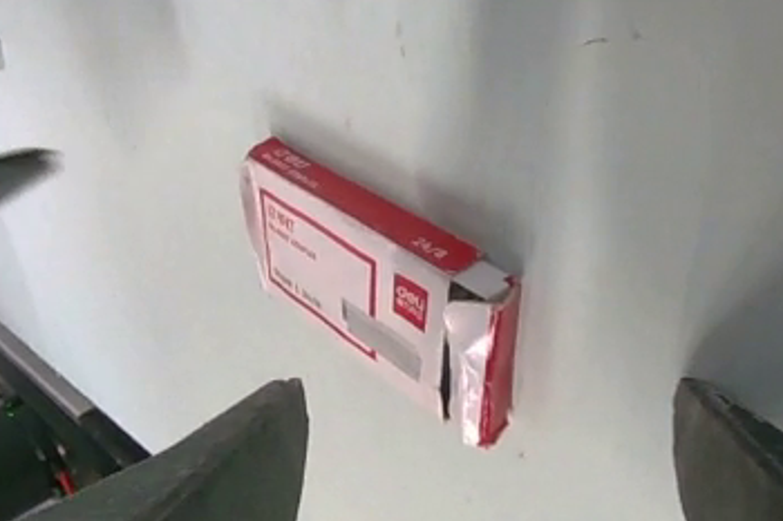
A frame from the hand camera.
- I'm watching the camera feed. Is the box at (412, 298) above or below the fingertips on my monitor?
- Above
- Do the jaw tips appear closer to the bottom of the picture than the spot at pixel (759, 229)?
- Yes
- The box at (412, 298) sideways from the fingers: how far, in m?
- Left 0.015 m
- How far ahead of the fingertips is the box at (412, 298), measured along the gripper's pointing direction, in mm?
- 30 mm
